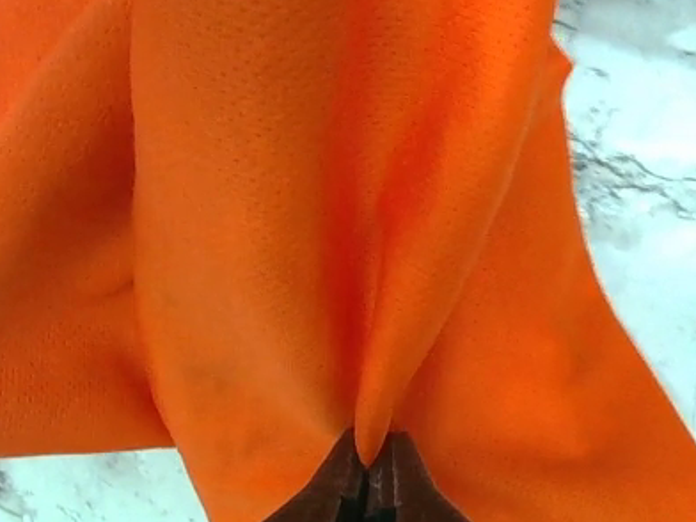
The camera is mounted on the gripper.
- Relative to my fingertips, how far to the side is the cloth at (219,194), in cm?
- Left 2.6 centimeters.
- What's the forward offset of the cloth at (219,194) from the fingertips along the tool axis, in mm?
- 20 millimeters.
